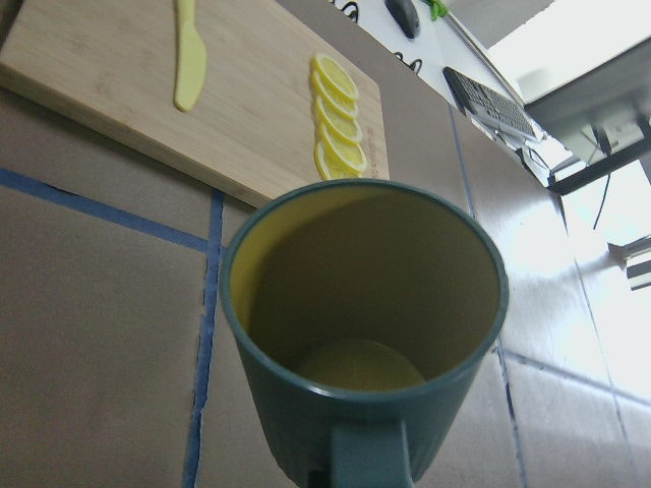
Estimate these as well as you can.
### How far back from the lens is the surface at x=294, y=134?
about 403 mm

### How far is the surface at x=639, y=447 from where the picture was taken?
about 810 mm

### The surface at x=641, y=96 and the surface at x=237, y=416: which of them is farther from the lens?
the surface at x=641, y=96

